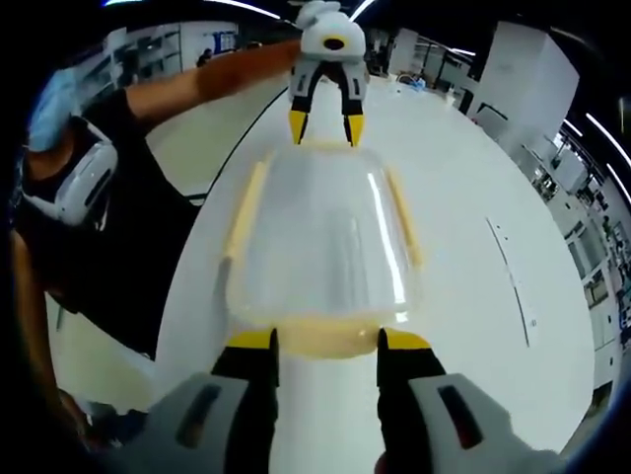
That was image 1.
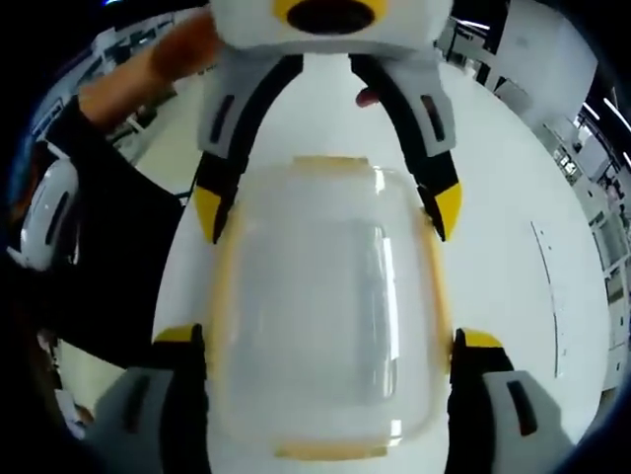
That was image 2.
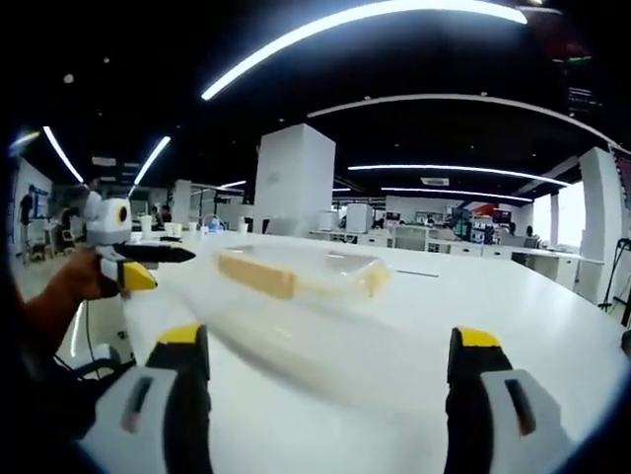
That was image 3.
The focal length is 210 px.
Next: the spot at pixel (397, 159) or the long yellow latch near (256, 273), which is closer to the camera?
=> long yellow latch near (256, 273)
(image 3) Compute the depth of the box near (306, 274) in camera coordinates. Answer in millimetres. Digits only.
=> 158
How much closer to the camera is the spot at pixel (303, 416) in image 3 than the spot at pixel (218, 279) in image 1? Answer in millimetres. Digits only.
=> 138
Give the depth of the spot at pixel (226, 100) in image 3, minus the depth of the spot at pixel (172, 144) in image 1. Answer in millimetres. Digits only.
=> 824
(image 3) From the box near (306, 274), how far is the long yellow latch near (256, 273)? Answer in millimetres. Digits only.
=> 56
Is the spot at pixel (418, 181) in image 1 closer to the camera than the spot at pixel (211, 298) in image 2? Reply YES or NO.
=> NO
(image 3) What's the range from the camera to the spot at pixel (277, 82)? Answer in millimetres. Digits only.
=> 2153
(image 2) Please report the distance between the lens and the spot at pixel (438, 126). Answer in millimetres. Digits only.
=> 86
